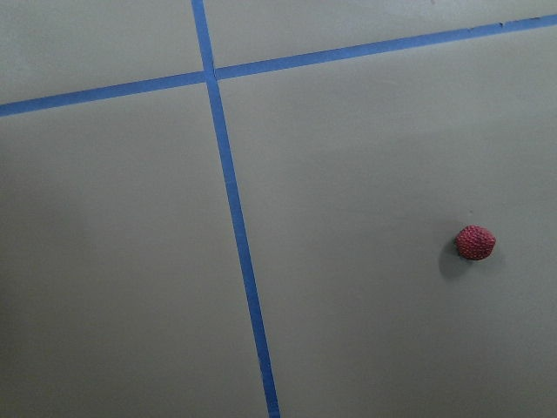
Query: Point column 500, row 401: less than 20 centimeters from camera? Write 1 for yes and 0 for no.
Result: 0
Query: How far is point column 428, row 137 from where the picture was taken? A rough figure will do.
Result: 36 centimeters.
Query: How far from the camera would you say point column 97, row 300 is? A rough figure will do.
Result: 34 centimeters.
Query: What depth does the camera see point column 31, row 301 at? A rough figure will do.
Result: 34 centimeters.
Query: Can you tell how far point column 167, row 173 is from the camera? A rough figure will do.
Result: 35 centimeters.
